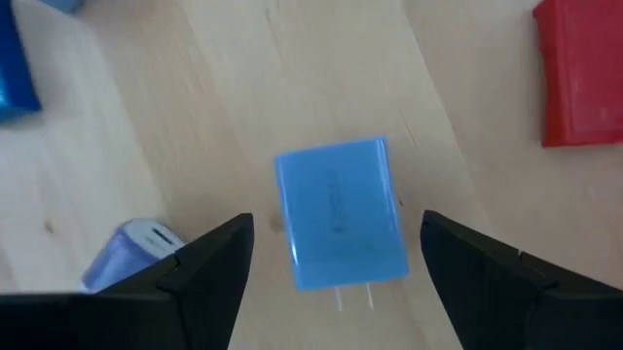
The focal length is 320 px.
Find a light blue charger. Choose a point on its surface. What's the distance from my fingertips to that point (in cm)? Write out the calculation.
Where the fingertips would meet: pixel (341, 227), depth: about 10.9 cm
Light blue charger: pixel (340, 211), depth: about 11.4 cm
Forward = object depth - fingertip depth = 11.4 - 10.9 = 0.5 cm
Right of the fingertips: about 0.0 cm
Down from the fingertips: about -0.5 cm
Total distance = sqrt(forward^2 + right^2 + down^2) = sqrt(0.5^2 + 0.0^2 + (-0.5)^2) = 0.7 cm
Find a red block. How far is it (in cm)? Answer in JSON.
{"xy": [582, 83], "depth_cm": 11.9}
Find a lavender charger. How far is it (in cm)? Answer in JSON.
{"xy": [128, 255], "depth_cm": 12.4}
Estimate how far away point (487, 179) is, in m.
0.14
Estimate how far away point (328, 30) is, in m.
0.14
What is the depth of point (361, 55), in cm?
14.2
